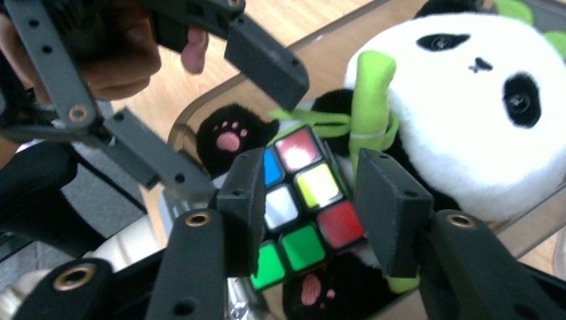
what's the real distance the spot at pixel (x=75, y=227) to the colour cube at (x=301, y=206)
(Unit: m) 0.483 metres.
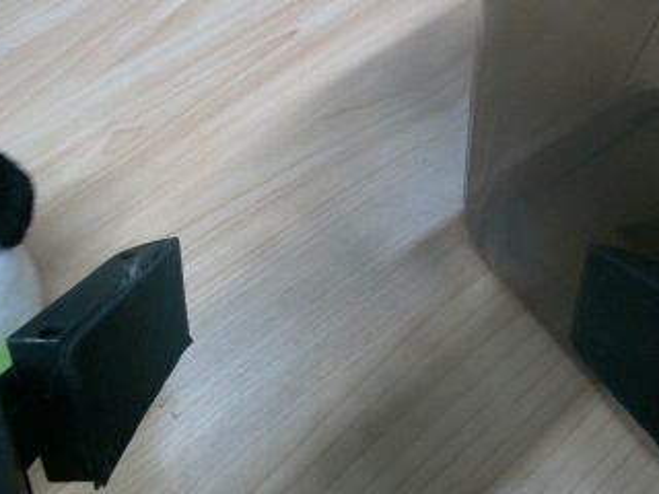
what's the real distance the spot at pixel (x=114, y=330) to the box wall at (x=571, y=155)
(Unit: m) 0.090 metres.
